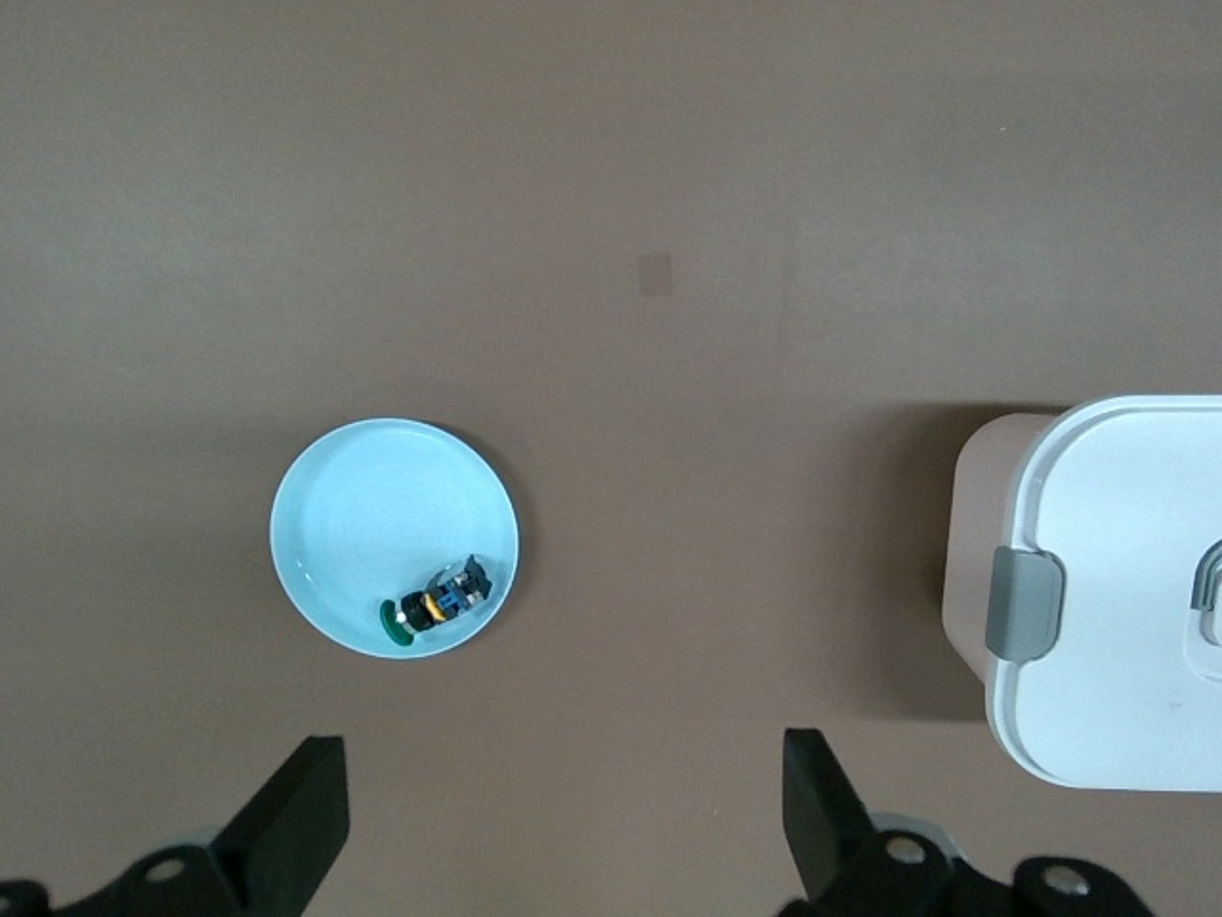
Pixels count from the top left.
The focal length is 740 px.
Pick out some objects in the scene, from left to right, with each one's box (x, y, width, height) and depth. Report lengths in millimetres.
- light blue plate: [269, 418, 250, 241]; 553 mm
- small toy figure: [380, 556, 113, 90]; 514 mm
- white plastic storage box: [943, 395, 279, 396]; 416 mm

